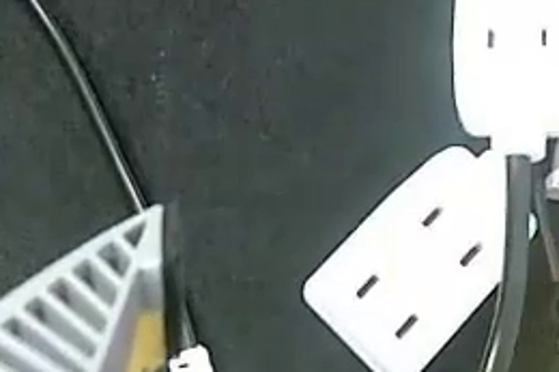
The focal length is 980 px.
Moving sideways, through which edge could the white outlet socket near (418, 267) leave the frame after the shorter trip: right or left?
Right.

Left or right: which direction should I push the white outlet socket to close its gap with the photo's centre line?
Left.

